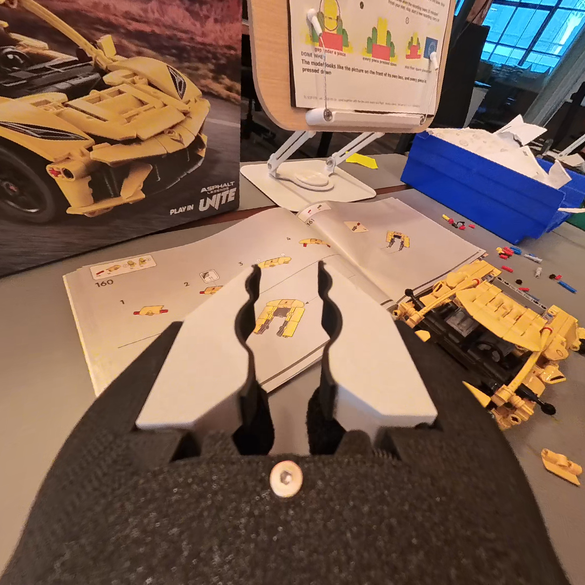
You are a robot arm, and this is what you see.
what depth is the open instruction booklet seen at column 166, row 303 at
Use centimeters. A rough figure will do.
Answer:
24 centimeters
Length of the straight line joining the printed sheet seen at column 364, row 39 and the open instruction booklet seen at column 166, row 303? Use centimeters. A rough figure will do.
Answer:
38 centimeters
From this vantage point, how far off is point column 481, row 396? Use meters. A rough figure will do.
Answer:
0.19 meters
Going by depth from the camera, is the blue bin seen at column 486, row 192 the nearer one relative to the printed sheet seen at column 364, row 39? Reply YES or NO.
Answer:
NO
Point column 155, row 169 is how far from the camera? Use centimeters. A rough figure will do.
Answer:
27 centimeters
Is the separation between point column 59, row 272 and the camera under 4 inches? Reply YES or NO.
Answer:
NO
